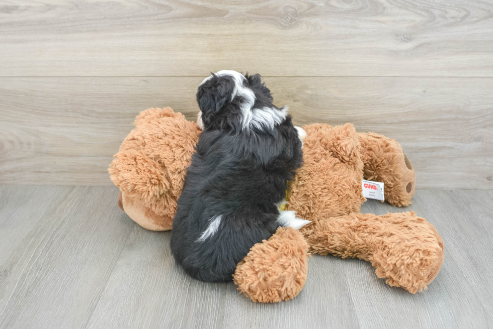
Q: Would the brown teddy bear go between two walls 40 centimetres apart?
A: yes
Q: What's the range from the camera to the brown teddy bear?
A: roughly 64.0 centimetres
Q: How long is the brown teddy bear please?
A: roughly 44.0 centimetres
